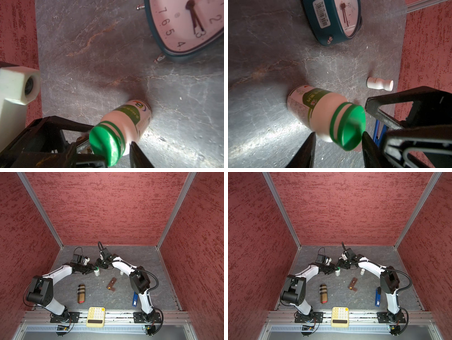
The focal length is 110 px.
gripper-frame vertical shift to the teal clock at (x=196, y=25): 93 millimeters up.
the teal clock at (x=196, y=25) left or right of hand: Right.
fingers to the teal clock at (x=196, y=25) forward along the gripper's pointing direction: 49 millimeters.
